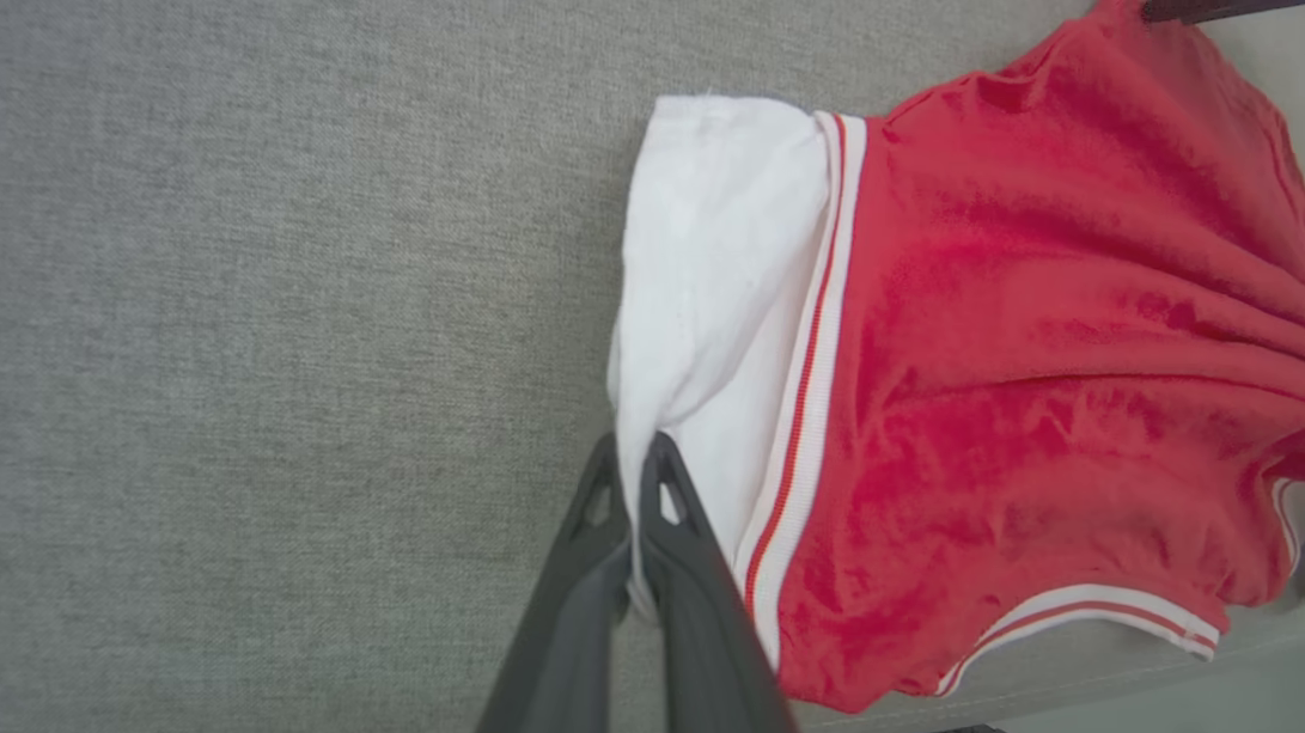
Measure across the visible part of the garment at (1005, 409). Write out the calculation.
Physical size ~ 19.2 cm
Edges: (933, 89), (1054, 625)
Apparent size = sqrt((1054 - 933)**2 + (625 - 89)**2) = 549 px
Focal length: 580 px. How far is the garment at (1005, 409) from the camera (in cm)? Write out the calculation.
Distance from the camera = focal length * physical size / apparent size = 580 * 19.2 / 549 = 20.3 cm
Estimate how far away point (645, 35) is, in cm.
16.5
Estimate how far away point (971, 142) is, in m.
0.194
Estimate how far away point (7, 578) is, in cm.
11.8
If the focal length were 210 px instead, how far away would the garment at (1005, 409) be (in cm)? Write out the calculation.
Distance from the camera = focal length * physical size / apparent size = 210 * 19.2 / 549 = 7.3 cm
